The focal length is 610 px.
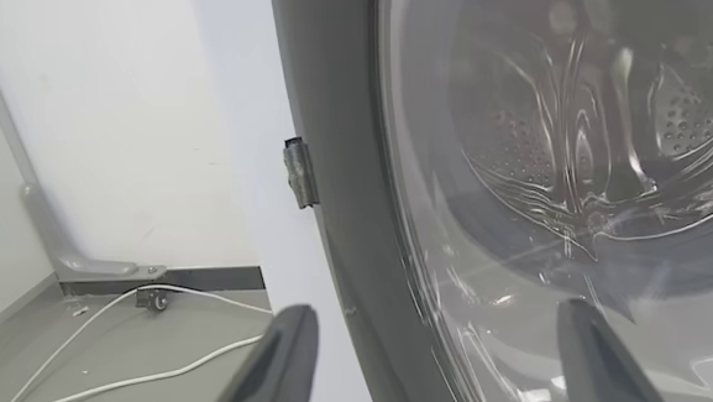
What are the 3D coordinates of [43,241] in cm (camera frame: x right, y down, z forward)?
(-59.4, 8.4, 126.4)

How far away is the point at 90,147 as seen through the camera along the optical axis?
1.194 metres

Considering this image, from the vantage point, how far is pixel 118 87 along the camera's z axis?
1.129m

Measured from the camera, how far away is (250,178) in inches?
18.33

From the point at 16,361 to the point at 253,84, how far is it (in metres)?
0.967

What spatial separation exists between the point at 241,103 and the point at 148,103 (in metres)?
0.741

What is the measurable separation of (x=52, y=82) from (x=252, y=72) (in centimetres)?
85.8

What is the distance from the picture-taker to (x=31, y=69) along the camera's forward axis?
1.155 m

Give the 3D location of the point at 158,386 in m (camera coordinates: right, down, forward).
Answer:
(-0.318, 0.301, 1.008)

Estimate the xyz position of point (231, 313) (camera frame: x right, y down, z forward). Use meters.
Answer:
(-0.234, 0.214, 1.177)

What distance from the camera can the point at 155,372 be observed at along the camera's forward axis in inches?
41.06

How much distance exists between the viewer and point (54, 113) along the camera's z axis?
1182mm

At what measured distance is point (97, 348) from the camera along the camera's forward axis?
1.150m

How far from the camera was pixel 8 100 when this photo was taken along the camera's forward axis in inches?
46.92

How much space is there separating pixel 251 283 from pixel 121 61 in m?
0.447

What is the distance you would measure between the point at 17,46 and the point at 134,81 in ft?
0.668

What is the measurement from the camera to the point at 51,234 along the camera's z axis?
1.261 m
